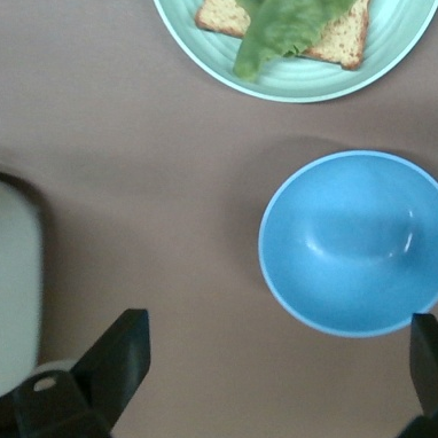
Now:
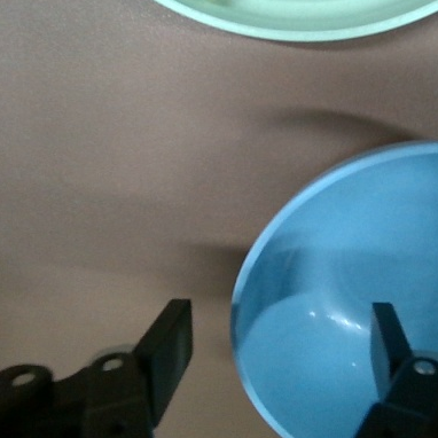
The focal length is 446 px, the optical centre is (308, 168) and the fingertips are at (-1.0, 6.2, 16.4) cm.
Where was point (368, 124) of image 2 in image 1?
[328, 143]
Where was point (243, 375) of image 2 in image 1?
[264, 271]
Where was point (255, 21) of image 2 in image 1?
[272, 92]
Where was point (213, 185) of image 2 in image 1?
[246, 175]
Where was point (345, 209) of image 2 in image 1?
[316, 188]
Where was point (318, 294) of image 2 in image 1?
[303, 235]
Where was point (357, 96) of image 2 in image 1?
[323, 129]
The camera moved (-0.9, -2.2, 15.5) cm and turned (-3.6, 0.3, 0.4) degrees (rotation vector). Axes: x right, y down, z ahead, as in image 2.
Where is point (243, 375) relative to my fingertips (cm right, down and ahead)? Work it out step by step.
Same point in image 1: (264, 271)
Lens distortion: small
Corrected for the turn = (264, 271) rotated by (3.6, -0.3, -0.4) degrees = (263, 242)
Shift in y = 242 - 375 = -133 px
Pixels from centre = 242 - 168 = 74 px
Depth = (focal length * move down - pixels from centre * move ahead) / shift = (446 * (-2.2) - 74 * 15.5) / (-133) = (-981.2 - 1147) / (-133) = -2128.2 / (-133) = 16.0 cm
Right of the camera = (x - centre x) * depth / focal length = (243 - 308) * 16.0 / 446 = -2.3 cm
Down from the camera = (y - centre y) * depth / focal length = (375 - 168) * 16.0 / 446 = 7.4 cm
From the fingertips = (right, down, depth) - fingertips = (-2.3, 7.4, 16.0) - (-1.0, 6.2, 16.4) = (-1.3, 1.2, -0.4) cm
Would closing now pinch that exact spot? maybe
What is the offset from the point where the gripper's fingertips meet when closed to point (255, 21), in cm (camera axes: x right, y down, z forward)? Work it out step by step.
Same point in image 1: (272, 92)
Lens distortion: small
Corrected for the turn = (272, 92) rotated by (3.6, -0.3, -0.4) degrees = (269, 63)
Shift in y = 63 - 21 = 42 px
Pixels from centre = 63 - 168 = -105 px
Depth = (focal length * move down - pixels from centre * move ahead) / shift = (446 * (-2.2) - (-105) * 15.5) / 42 = (-981.2 - (-1627.5)) / 42 = 646.3 / 42 = 15.4 cm
Right of the camera = (x - centre x) * depth / focal length = (255 - 308) * 15.4 / 446 = -1.8 cm
Down from the camera = (y - centre y) * depth / focal length = (21 - 168) * 15.4 / 446 = -5.1 cm
From the fingertips = (right, down, depth) - fingertips = (-1.8, -5.1, 15.4) - (-1.0, 6.2, 16.4) = (-0.8, -11.3, -1.0) cm
Would closing now pinch that exact spot? no
